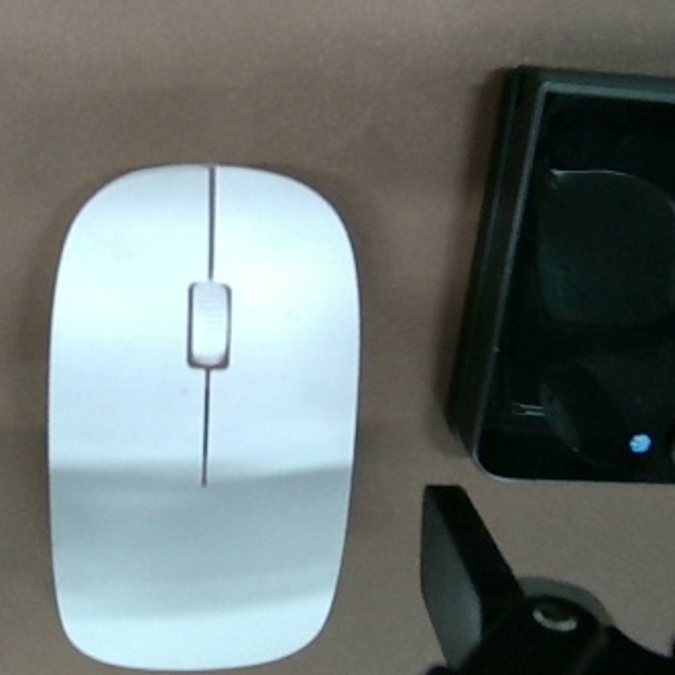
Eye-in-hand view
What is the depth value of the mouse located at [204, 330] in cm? About 14 centimeters.
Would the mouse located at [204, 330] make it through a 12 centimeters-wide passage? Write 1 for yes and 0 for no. 1
